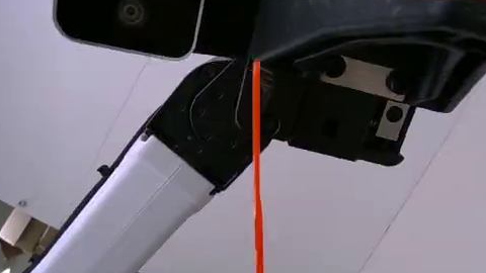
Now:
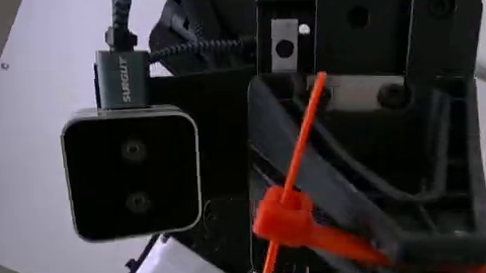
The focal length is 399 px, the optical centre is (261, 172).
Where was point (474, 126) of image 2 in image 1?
moved
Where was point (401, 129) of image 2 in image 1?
moved
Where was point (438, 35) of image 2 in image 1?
moved
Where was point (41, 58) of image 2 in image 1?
out of view
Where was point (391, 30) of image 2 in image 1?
out of view
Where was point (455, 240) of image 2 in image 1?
on the gripper
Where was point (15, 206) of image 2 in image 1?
out of view
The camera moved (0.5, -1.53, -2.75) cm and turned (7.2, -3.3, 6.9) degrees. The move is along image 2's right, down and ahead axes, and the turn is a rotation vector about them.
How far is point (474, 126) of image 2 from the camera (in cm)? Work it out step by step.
Match in image 1: it moved, so can't triangulate
Depth by eye ~ 9.0 cm
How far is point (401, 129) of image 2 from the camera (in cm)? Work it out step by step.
Match in image 1: it moved, so can't triangulate
Depth by eye ~ 10.8 cm
